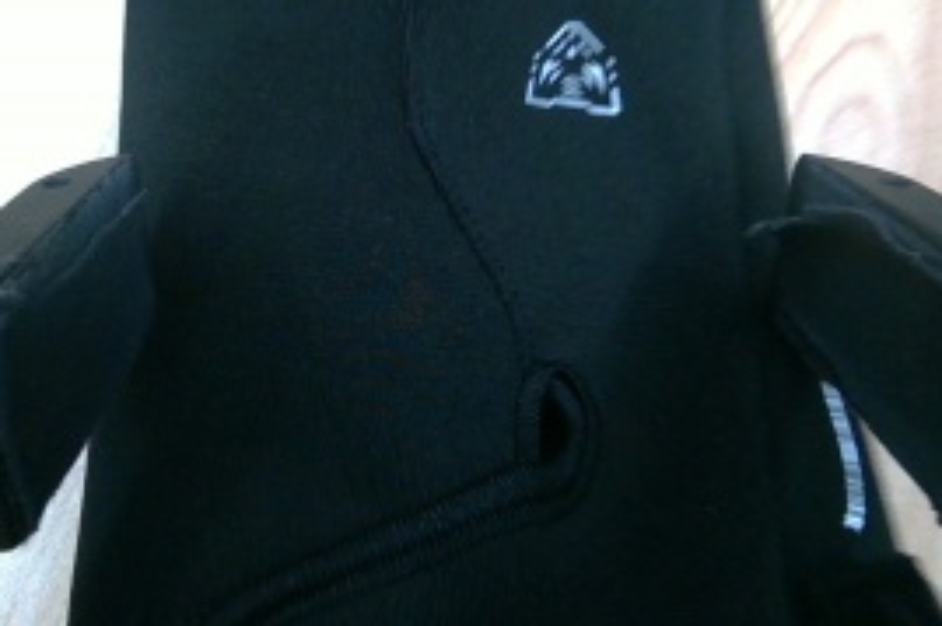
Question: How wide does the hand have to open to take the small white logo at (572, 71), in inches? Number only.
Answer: 0.5

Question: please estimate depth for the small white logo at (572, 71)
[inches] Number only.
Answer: 4.5

